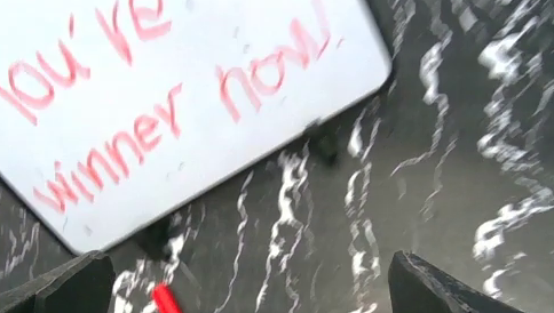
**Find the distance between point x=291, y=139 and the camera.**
around 38.5 centimeters

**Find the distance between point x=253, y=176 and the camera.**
around 41.5 centimeters

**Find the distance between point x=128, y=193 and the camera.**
around 38.1 centimeters

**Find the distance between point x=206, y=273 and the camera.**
around 38.8 centimeters

